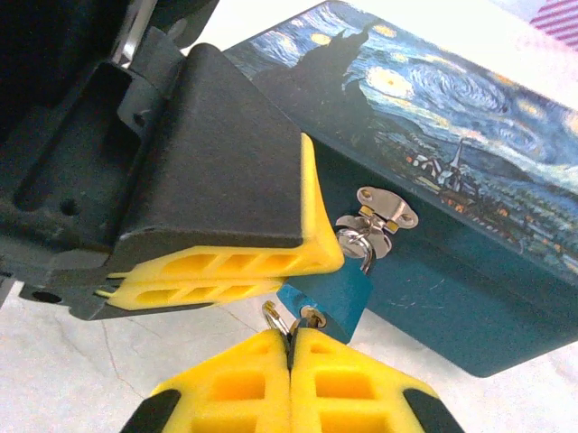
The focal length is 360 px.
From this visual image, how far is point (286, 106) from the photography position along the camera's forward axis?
0.138 metres

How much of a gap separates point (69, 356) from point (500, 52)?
0.427 m

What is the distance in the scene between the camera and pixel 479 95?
169 millimetres

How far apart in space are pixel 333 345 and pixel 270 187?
1.53 inches

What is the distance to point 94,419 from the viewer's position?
0.488 feet

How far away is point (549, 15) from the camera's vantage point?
384 mm

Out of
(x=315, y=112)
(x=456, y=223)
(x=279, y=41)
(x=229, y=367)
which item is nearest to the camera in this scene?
(x=229, y=367)

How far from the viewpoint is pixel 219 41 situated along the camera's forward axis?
29.0cm

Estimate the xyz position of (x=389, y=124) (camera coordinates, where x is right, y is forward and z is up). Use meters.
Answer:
(0.042, 0.141, 0.037)

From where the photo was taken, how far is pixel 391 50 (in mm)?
179

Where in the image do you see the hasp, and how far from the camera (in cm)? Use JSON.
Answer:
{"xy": [384, 209], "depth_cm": 12.5}

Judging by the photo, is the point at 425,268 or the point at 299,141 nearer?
the point at 299,141

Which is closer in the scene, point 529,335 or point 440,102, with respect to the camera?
point 529,335

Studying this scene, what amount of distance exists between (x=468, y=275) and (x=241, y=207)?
0.324ft

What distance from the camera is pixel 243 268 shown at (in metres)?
0.076

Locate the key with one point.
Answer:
(274, 317)

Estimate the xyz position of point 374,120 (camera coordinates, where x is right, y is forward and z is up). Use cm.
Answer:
(3.5, 14.0, 3.9)

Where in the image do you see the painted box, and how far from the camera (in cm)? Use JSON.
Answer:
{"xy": [452, 162], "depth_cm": 13.2}

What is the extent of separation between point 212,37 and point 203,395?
0.295 m

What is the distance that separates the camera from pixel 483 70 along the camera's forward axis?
18.6 centimetres

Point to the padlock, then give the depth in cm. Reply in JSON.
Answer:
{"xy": [327, 290], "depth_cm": 10.3}
